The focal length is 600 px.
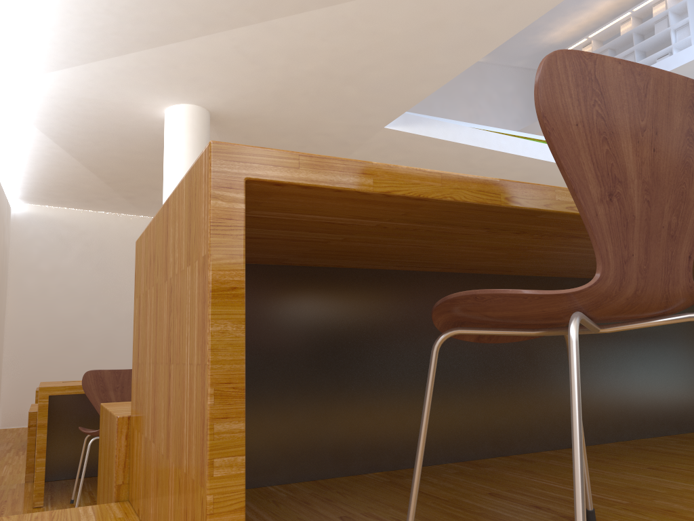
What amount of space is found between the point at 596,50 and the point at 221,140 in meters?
8.47

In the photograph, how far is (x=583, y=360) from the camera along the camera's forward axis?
202 cm

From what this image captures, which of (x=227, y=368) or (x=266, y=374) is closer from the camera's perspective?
(x=227, y=368)

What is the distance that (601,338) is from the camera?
208 centimetres

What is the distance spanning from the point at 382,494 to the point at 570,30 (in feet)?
42.5

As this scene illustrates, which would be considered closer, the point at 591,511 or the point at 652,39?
the point at 591,511

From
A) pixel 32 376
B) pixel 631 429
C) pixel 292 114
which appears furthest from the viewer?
pixel 32 376

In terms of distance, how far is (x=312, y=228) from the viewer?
114cm

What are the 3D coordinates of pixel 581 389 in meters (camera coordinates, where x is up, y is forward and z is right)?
(-0.43, 2.00, 0.78)

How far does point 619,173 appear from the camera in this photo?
30.6 inches

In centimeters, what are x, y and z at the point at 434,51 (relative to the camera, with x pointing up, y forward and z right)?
(176, 508, 74)

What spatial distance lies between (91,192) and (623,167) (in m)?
8.51

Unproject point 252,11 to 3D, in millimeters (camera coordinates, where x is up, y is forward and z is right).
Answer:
(1798, 4352, -685)

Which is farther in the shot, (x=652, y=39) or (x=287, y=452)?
(x=652, y=39)

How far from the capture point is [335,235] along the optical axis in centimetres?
121

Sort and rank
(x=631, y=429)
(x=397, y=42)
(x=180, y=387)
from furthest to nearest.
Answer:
(x=397, y=42)
(x=631, y=429)
(x=180, y=387)

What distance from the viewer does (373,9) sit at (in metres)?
4.45

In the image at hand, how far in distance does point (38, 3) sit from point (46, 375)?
6238mm

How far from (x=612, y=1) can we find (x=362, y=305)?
1191 centimetres

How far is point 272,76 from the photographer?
529 centimetres

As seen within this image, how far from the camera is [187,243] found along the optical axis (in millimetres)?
902

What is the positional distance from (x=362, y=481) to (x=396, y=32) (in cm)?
402

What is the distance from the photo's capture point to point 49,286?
890 centimetres
